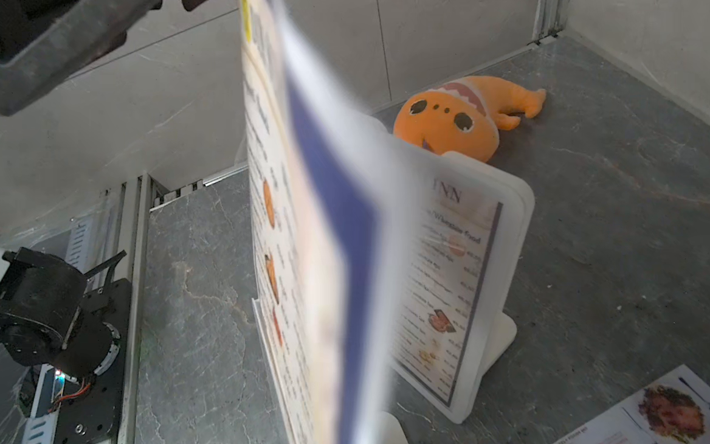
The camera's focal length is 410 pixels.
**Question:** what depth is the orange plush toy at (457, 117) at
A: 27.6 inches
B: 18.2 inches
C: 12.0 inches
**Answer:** B

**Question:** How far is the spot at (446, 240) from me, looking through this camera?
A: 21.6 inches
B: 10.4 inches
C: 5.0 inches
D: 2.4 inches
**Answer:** B

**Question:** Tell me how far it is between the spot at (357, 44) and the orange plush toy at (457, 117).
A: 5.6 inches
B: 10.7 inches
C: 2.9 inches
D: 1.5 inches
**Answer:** B

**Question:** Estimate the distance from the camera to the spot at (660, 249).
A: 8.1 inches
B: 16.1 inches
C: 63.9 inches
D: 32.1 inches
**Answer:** B

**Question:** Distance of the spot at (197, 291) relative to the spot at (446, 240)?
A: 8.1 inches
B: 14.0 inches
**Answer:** B

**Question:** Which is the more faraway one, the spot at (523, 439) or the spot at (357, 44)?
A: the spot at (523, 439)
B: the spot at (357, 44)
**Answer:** B

